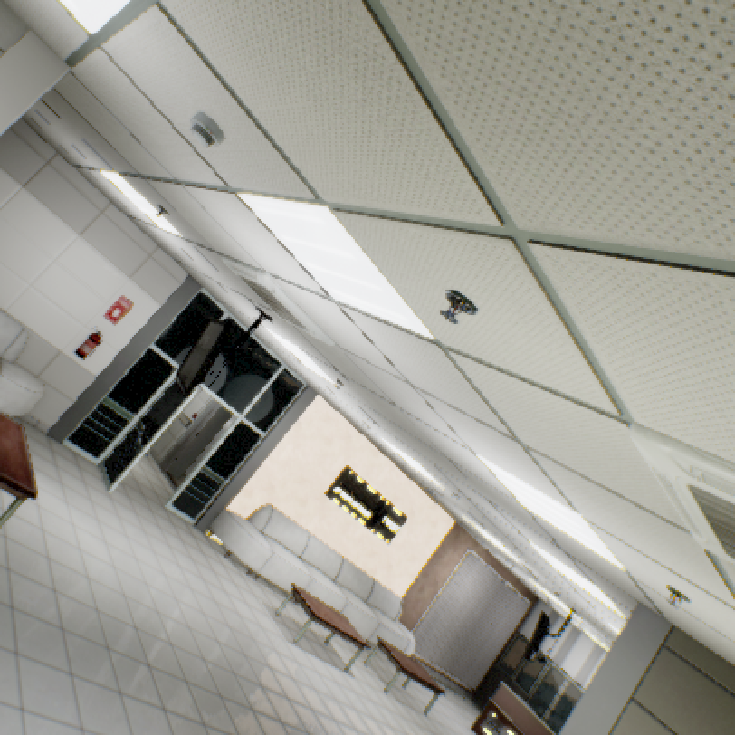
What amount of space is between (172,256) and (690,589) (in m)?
7.37

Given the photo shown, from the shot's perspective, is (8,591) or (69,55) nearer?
(69,55)

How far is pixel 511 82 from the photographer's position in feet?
3.63

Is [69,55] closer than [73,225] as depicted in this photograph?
Yes

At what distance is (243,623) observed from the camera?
8587 millimetres

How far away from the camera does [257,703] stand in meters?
6.85

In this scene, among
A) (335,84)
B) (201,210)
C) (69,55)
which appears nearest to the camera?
(335,84)

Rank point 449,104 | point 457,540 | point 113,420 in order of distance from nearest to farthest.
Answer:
point 449,104 → point 113,420 → point 457,540

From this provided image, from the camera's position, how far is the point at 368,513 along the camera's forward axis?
13.2m

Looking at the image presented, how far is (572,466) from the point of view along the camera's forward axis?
10.8ft

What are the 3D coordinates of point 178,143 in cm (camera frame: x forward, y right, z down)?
(302, -107, -126)

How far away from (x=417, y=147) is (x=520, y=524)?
602cm

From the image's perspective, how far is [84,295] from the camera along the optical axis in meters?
8.36

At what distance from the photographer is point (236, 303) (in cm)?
793

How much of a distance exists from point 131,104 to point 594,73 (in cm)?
281

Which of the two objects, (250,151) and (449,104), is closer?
(449,104)

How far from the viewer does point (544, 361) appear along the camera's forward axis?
2.27 meters

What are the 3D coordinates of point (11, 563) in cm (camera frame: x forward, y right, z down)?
(517, -319, 173)

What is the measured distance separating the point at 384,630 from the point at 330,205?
12.7 meters

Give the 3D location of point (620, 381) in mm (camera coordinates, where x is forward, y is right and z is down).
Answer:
(1993, 803, 27)

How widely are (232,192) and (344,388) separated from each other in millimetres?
4565

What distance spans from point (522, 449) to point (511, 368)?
131 centimetres

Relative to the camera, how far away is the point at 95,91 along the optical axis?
10.7 ft
